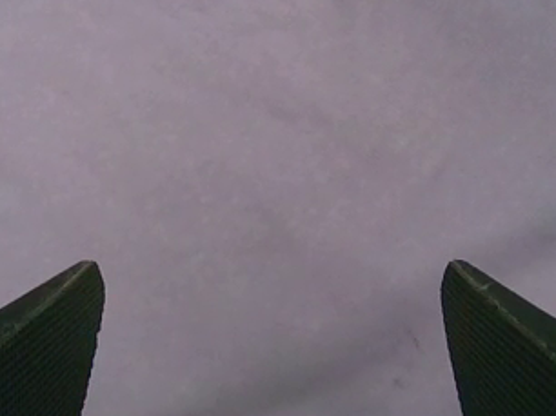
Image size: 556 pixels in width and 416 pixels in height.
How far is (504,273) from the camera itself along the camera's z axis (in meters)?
0.236

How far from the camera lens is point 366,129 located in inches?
9.49

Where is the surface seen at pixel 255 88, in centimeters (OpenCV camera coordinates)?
(-0.8, -4.1, 24.4)

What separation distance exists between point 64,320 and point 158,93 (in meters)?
0.137

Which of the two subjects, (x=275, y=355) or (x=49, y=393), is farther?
(x=275, y=355)

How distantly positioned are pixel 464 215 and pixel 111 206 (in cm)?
12.0

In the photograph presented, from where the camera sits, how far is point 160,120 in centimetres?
24.7

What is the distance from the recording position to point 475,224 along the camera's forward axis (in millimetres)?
237

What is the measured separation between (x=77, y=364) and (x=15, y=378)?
30 millimetres

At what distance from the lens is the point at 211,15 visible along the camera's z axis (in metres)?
0.246

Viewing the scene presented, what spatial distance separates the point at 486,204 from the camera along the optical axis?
0.237 meters

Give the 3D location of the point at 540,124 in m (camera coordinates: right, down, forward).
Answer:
(0.087, -0.028, 0.236)

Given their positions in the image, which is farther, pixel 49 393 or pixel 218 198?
pixel 218 198

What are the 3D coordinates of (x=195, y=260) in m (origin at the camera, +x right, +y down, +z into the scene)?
(-0.028, 0.018, 0.245)

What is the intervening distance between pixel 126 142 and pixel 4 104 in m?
0.047

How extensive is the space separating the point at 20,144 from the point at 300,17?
108 mm

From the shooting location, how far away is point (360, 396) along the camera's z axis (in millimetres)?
239

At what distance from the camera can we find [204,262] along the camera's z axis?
0.802ft

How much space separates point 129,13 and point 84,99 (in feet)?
0.111

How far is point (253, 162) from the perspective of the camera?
24.4 centimetres
